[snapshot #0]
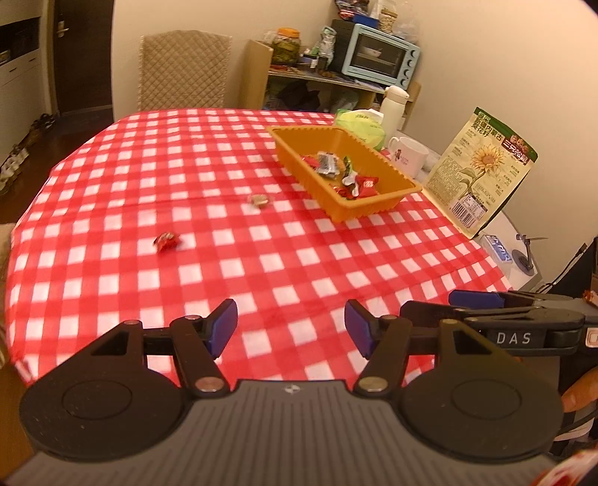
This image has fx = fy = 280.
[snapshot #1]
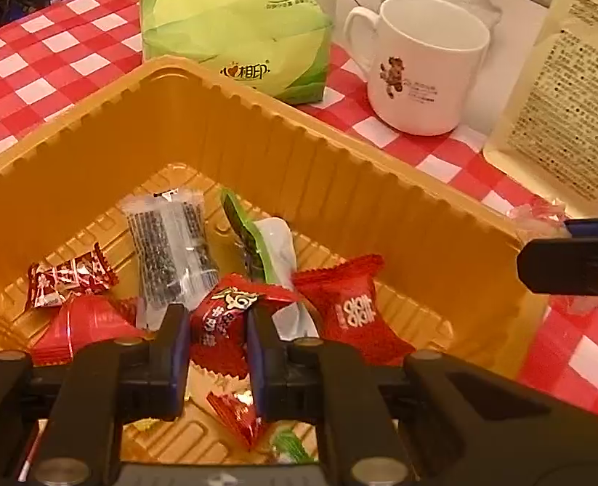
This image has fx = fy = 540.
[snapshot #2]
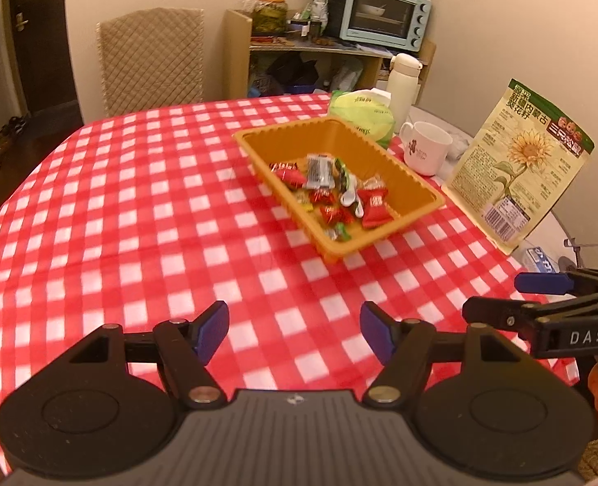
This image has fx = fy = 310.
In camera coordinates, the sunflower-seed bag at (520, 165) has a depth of 0.405 m.
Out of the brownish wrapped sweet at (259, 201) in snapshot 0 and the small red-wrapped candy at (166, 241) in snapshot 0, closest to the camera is the small red-wrapped candy.
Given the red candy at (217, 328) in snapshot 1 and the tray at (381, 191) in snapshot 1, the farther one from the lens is the tray.
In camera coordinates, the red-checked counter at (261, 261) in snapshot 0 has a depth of 0.378 m.
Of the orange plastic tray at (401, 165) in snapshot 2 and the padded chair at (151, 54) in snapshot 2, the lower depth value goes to the orange plastic tray.
